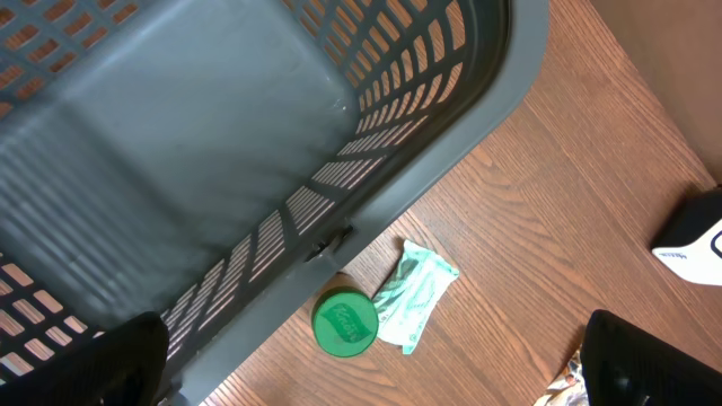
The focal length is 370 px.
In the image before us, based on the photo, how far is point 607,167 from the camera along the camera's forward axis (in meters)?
0.506

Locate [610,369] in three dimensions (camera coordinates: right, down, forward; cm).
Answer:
(5.6, 3.7, 8.2)

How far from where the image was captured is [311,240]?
17.1 cm

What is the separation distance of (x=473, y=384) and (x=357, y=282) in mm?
210

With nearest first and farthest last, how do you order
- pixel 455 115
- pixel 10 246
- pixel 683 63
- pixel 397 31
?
pixel 455 115, pixel 397 31, pixel 10 246, pixel 683 63

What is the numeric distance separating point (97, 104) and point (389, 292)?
0.379 meters

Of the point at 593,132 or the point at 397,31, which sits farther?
the point at 593,132

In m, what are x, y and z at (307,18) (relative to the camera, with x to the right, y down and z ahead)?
(-0.058, -0.194, 0.381)

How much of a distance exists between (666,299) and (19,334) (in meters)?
0.777

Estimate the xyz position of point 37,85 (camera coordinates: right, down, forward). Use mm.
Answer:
(-317, -116, 354)

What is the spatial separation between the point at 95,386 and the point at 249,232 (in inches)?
13.96

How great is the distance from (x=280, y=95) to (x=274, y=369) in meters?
0.320

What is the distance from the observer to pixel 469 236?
0.472 meters

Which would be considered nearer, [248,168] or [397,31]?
[397,31]

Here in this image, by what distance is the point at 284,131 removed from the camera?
0.418 meters

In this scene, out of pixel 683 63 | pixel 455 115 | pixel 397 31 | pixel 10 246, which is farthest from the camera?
pixel 683 63

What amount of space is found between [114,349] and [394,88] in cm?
29.0

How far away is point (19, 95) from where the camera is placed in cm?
34.8

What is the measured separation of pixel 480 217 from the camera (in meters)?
0.474

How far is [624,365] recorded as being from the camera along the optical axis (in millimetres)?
77

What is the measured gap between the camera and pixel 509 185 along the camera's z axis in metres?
0.480

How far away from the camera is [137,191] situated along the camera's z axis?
39.3 centimetres

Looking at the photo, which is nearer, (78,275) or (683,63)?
(78,275)
